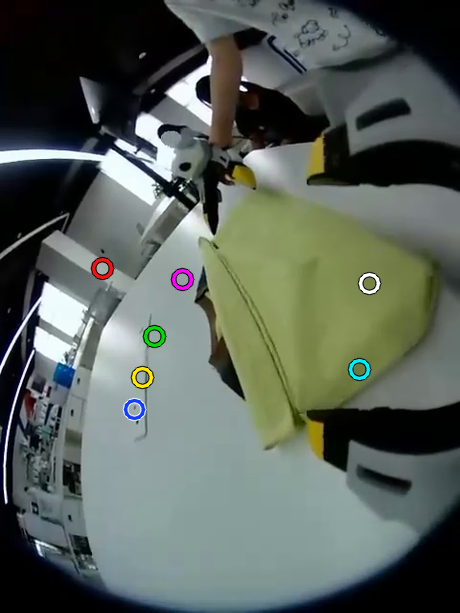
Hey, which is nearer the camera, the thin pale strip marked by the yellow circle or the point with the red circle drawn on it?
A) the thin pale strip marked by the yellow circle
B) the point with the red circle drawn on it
A)
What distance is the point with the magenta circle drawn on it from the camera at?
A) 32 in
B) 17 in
B)
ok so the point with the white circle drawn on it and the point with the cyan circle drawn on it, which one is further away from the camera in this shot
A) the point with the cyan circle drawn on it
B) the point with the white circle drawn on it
B)
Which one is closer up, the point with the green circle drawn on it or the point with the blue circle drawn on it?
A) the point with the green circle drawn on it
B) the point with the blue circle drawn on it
B)
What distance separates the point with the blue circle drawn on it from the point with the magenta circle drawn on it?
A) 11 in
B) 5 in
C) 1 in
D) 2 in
A)
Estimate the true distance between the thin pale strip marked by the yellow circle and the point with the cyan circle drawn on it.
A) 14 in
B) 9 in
A)
